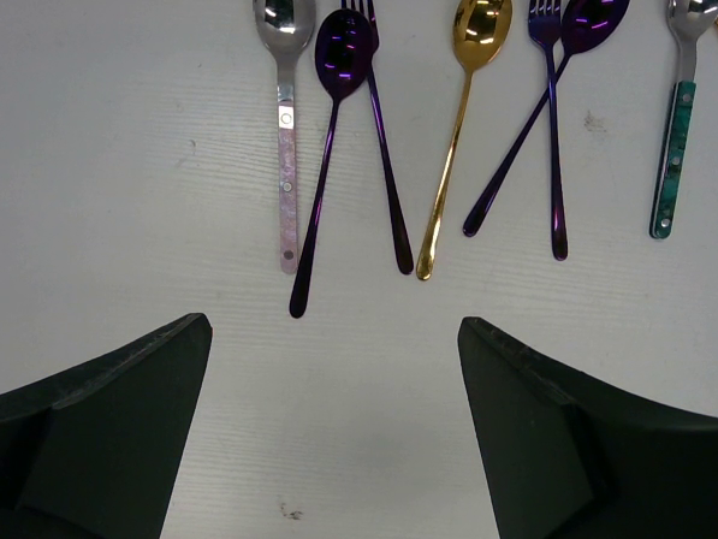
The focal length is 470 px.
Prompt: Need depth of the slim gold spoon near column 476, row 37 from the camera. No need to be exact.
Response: Approximately 319 millimeters.

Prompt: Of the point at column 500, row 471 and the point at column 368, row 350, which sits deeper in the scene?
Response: The point at column 368, row 350.

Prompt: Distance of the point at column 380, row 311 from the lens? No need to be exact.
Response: Approximately 331 millimeters.

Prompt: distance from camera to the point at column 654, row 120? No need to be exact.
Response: Approximately 349 millimeters.

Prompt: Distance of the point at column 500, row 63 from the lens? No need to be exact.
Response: Approximately 338 millimeters.

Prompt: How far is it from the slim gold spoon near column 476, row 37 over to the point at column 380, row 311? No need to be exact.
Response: Approximately 198 millimeters.

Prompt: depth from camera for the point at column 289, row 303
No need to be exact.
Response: Approximately 325 millimeters.

